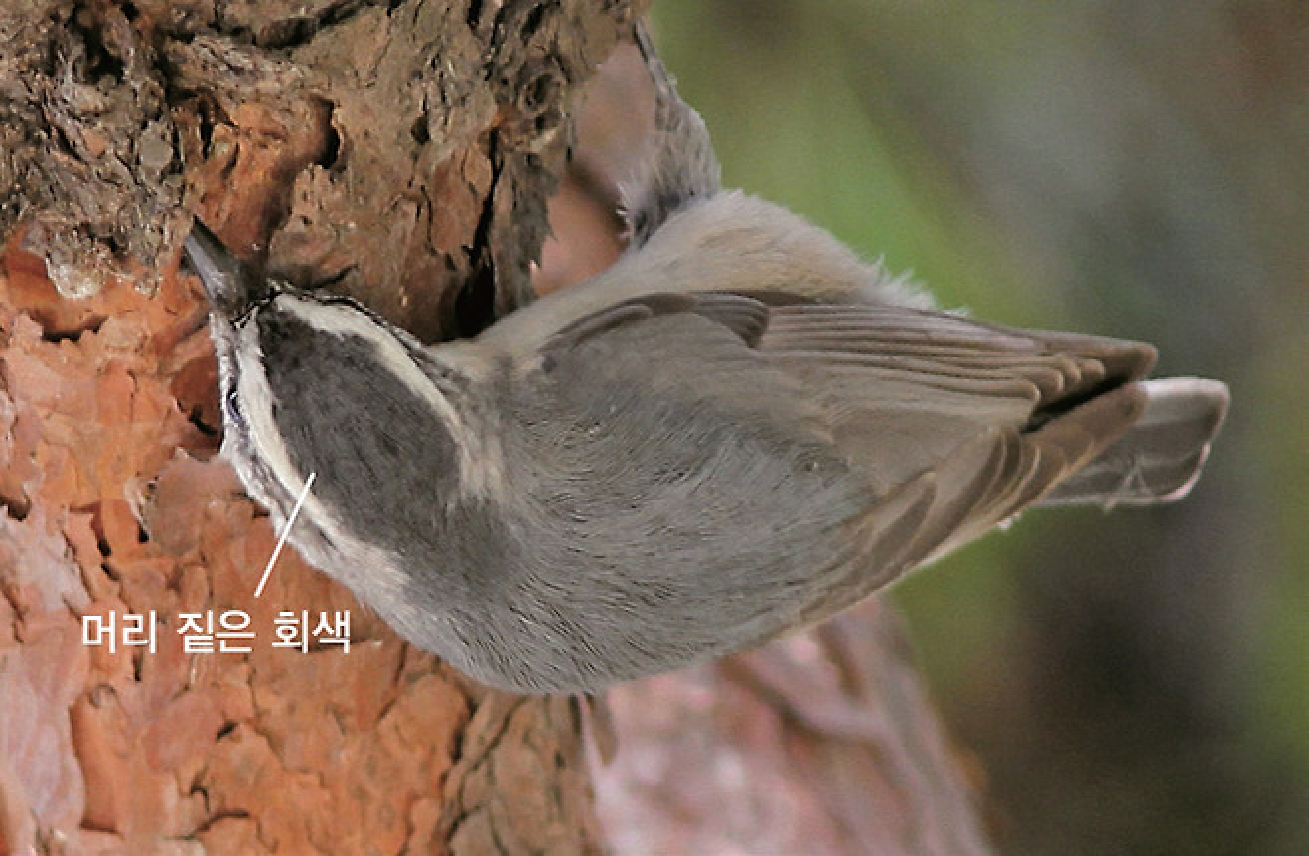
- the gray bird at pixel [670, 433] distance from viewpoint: 7.8in.
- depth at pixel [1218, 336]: 10.8in.
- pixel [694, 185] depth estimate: 9.1in.
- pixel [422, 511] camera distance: 7.4in.
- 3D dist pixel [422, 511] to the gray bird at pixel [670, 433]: 1.1in.
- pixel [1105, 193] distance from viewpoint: 10.7in.
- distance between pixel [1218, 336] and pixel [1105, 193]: 1.0in.
